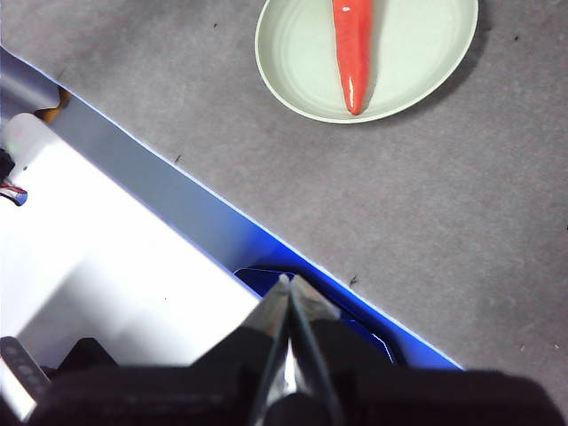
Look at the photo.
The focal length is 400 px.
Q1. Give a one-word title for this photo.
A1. Workspace

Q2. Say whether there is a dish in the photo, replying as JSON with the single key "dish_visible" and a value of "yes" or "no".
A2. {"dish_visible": "yes"}

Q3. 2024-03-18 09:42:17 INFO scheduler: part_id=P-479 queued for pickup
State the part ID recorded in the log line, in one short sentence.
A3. The part ID is P-479.

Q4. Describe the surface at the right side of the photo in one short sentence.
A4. It is a flat, rough-looking grey surface with a few dark specks.

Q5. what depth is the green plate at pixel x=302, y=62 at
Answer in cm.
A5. Relative to the camera, the green plate at pixel x=302, y=62 sits at a depth of 39.6 cm.

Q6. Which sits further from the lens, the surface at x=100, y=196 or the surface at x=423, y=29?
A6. Between the surface at x=423, y=29 and the surface at x=100, y=196, the greater distance from the camera belongs to the surface at x=100, y=196.

